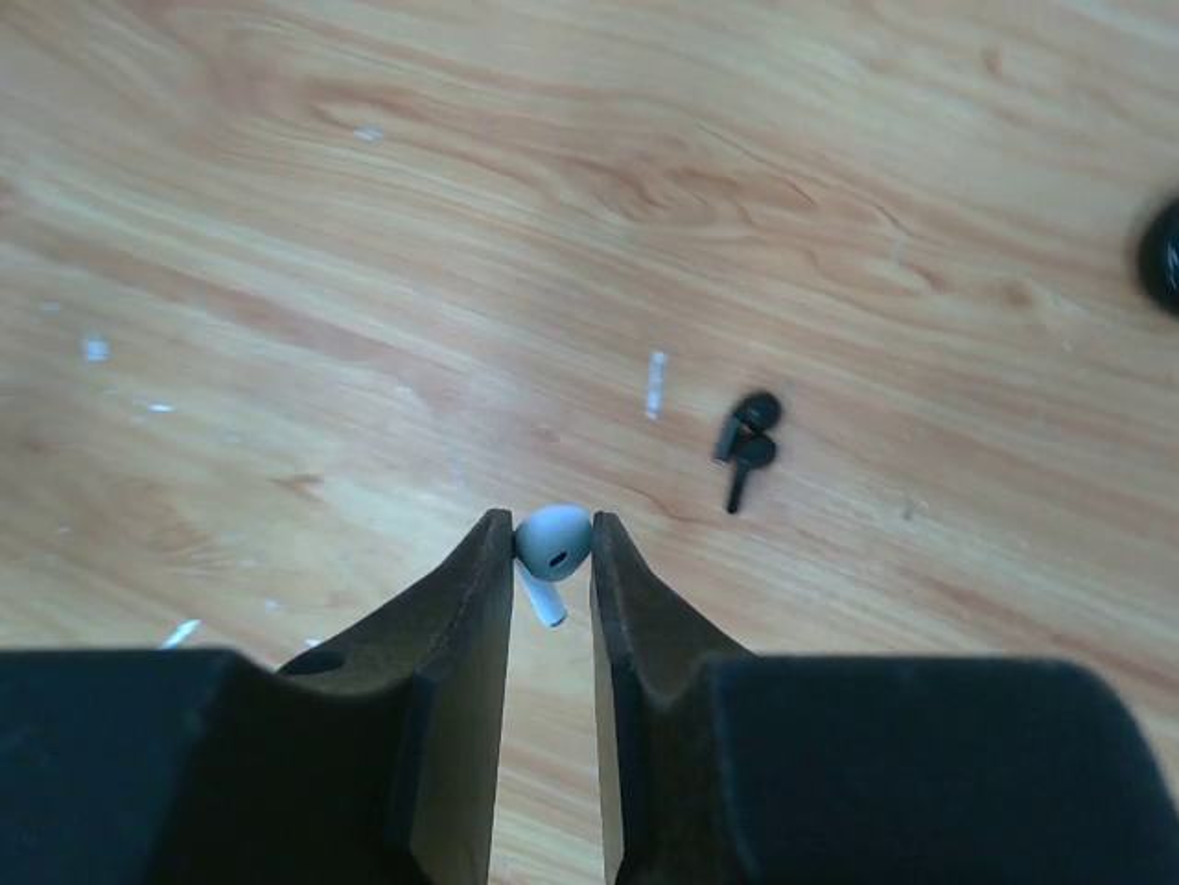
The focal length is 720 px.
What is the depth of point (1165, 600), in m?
0.259
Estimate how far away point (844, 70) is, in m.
0.263
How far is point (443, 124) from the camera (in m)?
0.289
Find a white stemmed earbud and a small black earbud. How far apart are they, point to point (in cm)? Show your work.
White stemmed earbud: at (555, 539), depth ≈ 14.0 cm
Small black earbud: at (759, 410), depth ≈ 26.9 cm
Difference in the image plane ≈ 7.8 cm
Depth difference = 26.9 - 14.0 = 12.9 cm
Distance = √(difference in the image plane² + depth difference²) = √(7.8² + 12.9²) = 15.1 cm
